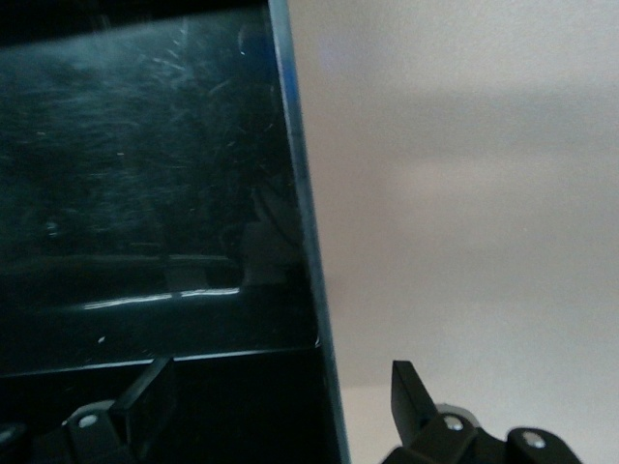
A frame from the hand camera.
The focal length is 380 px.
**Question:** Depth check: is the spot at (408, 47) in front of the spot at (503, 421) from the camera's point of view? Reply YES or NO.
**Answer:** YES

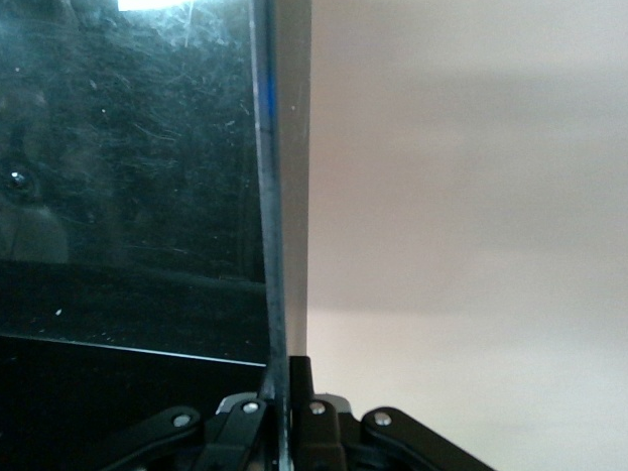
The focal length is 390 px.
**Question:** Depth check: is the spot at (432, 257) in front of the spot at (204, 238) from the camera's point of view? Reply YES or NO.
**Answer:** NO

